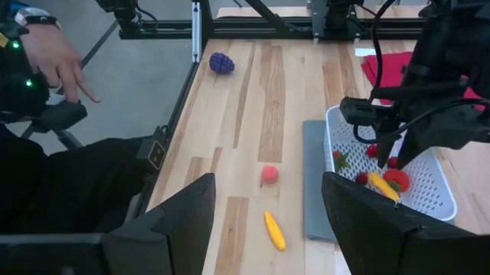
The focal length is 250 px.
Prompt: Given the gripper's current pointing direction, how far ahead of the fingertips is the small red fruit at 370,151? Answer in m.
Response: About 0.315 meters.

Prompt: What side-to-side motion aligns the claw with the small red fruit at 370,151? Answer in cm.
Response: 21.4 centimeters to the right.

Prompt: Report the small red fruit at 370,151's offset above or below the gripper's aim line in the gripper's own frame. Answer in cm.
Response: 12.3 centimeters down.

